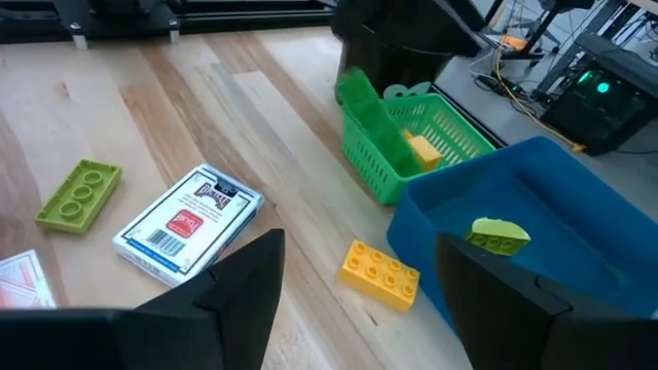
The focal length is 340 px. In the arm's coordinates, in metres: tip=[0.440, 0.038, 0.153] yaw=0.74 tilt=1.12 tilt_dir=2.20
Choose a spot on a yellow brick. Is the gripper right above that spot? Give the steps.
Yellow brick: pixel (422, 149)
Where the gripper would land: below the picture
Error right in the picture ≈ 0.128 m
Error up in the picture ≈ 0.227 m
Picture right, in the arm's axes = (cos(yaw), sin(yaw)) = (cos(0.74), sin(0.74)) = (0.738, 0.674)
Picture up, in the arm's axes = (-sin(yaw), cos(yaw)) = (-0.674, 0.738)
Move = error right × picture right + error up × picture up = 0.128 × (0.738, 0.674) + 0.227 × (-0.674, 0.738) = (-0.059, 0.254) m
New position = tip + move = (0.440, 0.038) + (-0.059, 0.254) = (0.381, 0.292) m
Length of the move = √((-0.059)² + 0.254²) = 0.261 m
Lined up (within 0.02 m)? 0.261 ≥ 0.02, so no
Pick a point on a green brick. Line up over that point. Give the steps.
Green brick: pixel (365, 107)
Where the gripper would land: below the picture
Error right in the picture ≈ 0.050 m
Error up in the picture ≈ 0.231 m
Picture right, in the arm's axes = (cos(yaw), sin(yaw)) = (cos(0.74), sin(0.74)) = (0.738, 0.674)
Picture up, in the arm's axes = (-sin(yaw), cos(yaw)) = (-0.674, 0.738)
Move = error right × picture right + error up × picture up = 0.050 × (0.738, 0.674) + 0.231 × (-0.674, 0.738) = (-0.119, 0.204) m
New position = tip + move = (0.440, 0.038) + (-0.119, 0.204) = (0.321, 0.242) m
Length of the move = √((-0.119)² + 0.204²) = 0.236 m
Lined up to begin with (within 0.02 m)? 0.236 ≥ 0.02, so no
